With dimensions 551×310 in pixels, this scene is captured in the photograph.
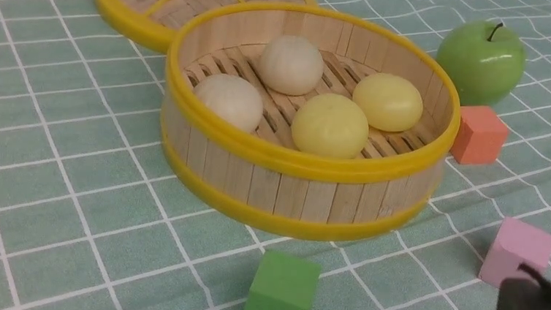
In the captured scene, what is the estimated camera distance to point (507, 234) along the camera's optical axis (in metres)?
0.412

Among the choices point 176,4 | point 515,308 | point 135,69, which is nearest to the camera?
point 515,308

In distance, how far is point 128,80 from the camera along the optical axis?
0.537m

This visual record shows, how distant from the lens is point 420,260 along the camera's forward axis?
0.428 metres

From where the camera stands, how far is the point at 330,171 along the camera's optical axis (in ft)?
1.292

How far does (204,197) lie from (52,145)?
11.2cm

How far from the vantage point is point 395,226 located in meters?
0.447

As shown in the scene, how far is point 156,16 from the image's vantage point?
1.961 ft

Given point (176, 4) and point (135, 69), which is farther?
point (176, 4)

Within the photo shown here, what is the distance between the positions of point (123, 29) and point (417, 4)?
36.5 centimetres

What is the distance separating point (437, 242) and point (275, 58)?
18.2cm

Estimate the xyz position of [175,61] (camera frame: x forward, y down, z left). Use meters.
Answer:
(0.448, -0.063, 0.067)

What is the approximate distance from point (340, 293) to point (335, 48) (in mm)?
250

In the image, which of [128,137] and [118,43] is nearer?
[128,137]

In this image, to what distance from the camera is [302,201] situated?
0.410 meters

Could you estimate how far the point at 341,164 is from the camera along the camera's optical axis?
1.293ft

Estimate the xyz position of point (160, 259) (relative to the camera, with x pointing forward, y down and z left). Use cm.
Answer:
(39.1, 6.2, 6.7)

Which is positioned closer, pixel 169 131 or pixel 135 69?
pixel 169 131

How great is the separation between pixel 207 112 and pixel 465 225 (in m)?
0.200

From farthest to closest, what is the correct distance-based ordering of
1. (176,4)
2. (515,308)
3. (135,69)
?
(176,4), (135,69), (515,308)

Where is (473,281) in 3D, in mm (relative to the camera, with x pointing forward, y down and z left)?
(422, 82, -128)

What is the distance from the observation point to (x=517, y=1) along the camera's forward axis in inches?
33.76

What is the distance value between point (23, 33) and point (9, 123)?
13.1 centimetres
